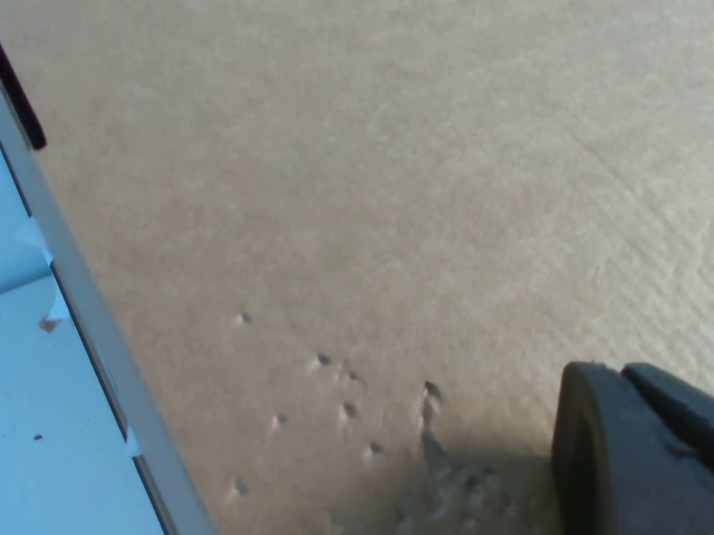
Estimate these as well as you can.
Is the spot at pixel (x=283, y=186) located more distant from the camera compared to the spot at pixel (x=126, y=328)? Write 1 for yes and 0 for no. Answer: 1
How far from the spot at pixel (x=549, y=454) is the spot at pixel (x=57, y=361)? Answer: 36.5 centimetres
From the spot at pixel (x=652, y=308), how far is the spot at pixel (x=257, y=253)? Answer: 8.0 centimetres
Estimate depth: the spot at pixel (x=57, y=361). Answer: 41.3 centimetres
